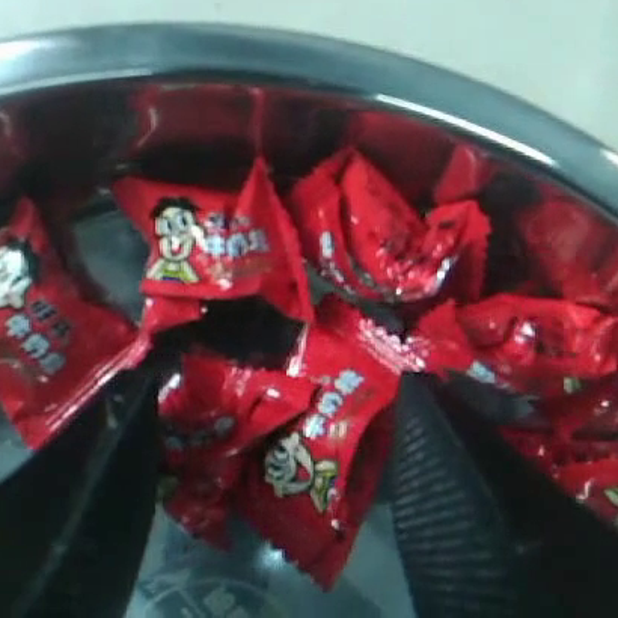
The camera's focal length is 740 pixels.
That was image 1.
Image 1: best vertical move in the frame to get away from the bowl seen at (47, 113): down
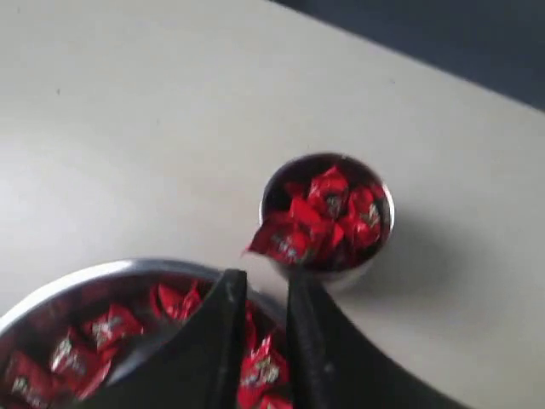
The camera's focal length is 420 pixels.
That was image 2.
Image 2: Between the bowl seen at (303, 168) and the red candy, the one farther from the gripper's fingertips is the red candy.
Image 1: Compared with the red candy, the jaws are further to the right in the image.
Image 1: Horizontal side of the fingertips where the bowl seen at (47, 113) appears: left
